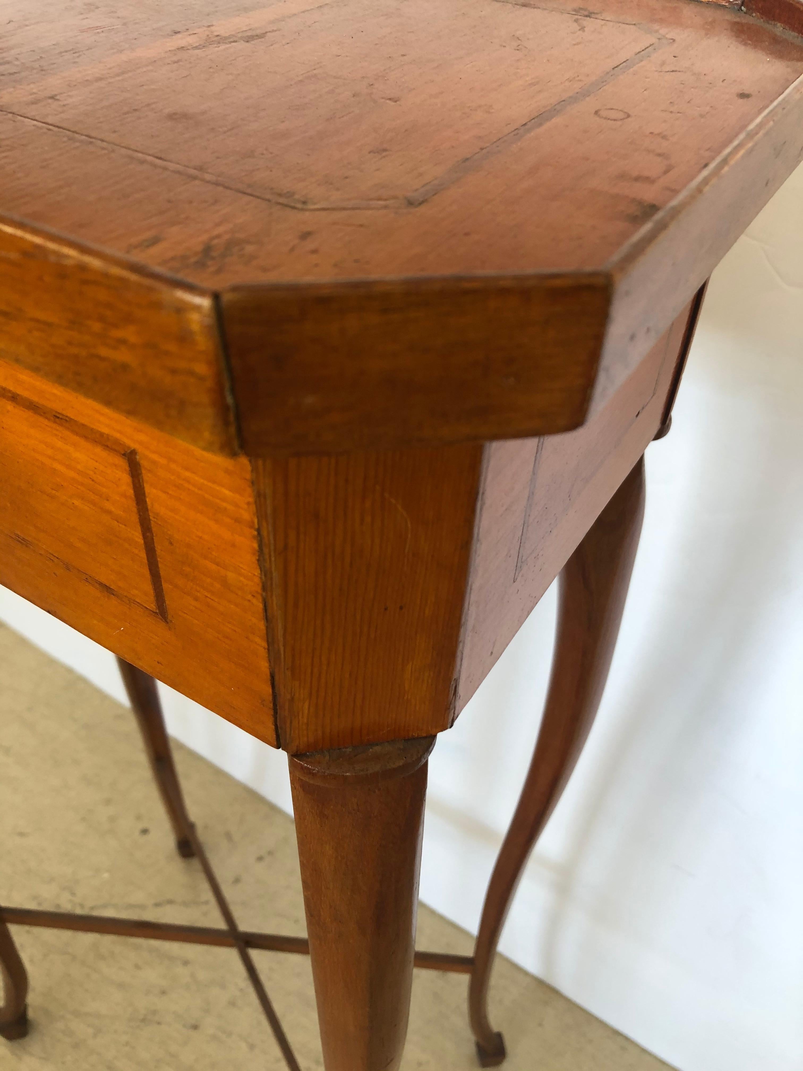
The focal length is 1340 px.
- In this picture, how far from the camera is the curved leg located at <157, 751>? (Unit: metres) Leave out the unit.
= 1.59
